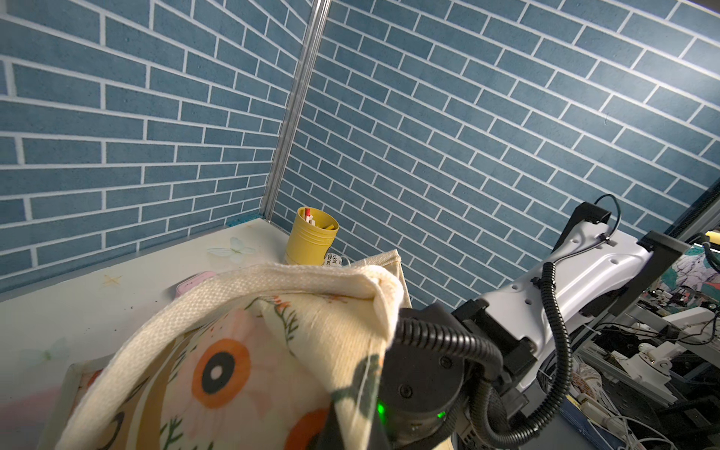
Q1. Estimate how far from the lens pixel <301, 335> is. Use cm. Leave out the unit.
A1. 8.6

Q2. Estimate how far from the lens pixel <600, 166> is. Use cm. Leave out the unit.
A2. 60.2

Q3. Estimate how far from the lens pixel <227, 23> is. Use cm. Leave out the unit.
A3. 48.7

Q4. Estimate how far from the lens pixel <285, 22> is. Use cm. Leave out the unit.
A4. 61.5

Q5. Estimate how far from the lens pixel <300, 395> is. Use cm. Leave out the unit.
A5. 8.2

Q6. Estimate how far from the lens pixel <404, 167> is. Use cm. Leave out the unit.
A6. 74.7

